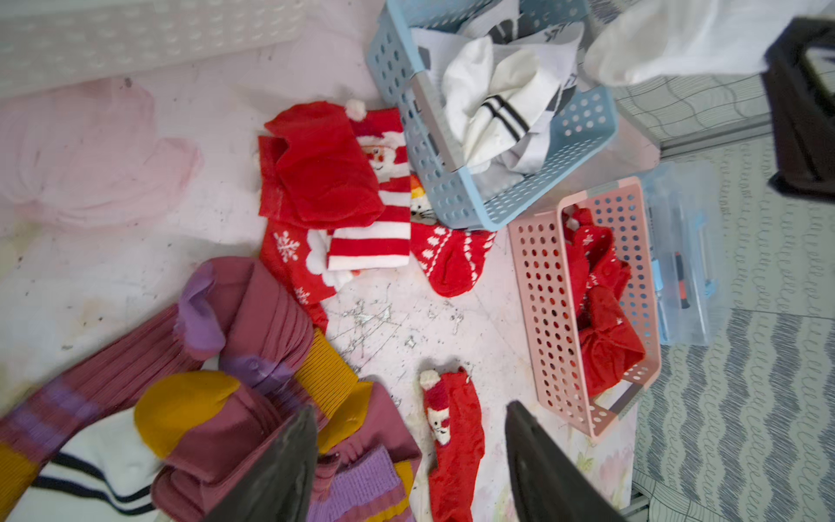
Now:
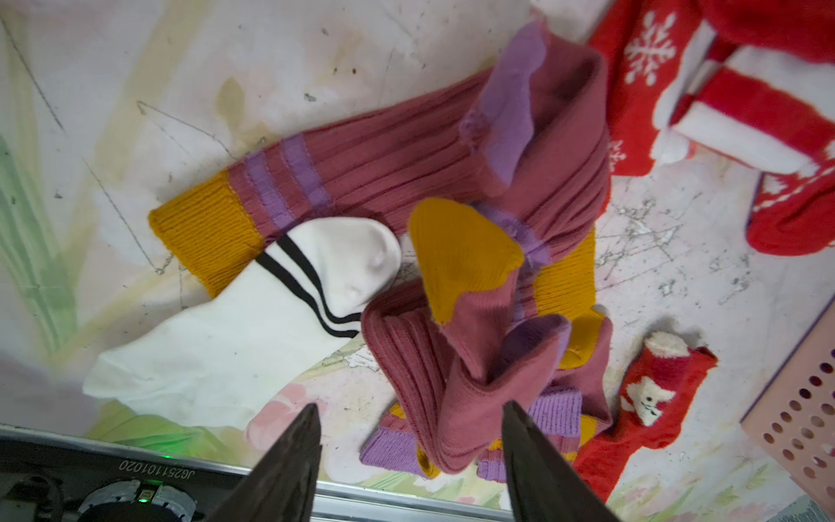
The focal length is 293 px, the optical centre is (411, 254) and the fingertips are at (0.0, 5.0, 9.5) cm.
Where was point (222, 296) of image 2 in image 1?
out of view
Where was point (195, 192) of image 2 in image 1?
out of view
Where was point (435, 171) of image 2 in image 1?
[178, 354]
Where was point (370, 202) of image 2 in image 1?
[136, 393]
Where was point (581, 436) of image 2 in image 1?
[402, 482]
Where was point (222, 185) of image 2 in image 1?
out of view
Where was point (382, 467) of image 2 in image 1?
out of view
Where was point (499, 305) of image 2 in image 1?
[237, 422]
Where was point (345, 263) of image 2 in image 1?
[119, 448]
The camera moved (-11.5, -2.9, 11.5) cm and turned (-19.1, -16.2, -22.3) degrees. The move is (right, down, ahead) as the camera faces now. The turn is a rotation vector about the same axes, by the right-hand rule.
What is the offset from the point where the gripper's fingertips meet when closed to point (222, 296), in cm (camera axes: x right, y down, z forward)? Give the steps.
Match in image 1: out of view, so can't triangulate
Depth ≈ 15.0 cm
Right of the camera ≈ -9.7 cm
Down from the camera ≈ 2.0 cm
Offset = (right, down, depth) - fingertips = (-9.7, 2.0, 15.0) - (0.0, 5.0, 9.5) = (-9.7, -3.0, 5.5) cm
Between the fingers? no
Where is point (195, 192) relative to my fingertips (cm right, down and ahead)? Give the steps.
Match in image 1: out of view, so can't triangulate
Depth ≈ 13.1 cm
Right of the camera ≈ -9.6 cm
Down from the camera ≈ -2.6 cm
Offset = (right, down, depth) - fingertips = (-9.6, -2.6, 13.1) - (0.0, 5.0, 9.5) = (-9.6, -7.6, 3.6) cm
Between the fingers? no
